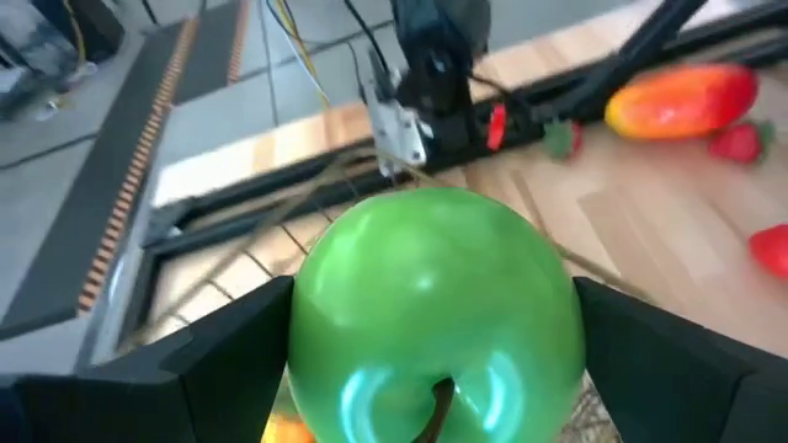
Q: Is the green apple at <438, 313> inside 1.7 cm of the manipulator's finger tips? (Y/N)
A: N
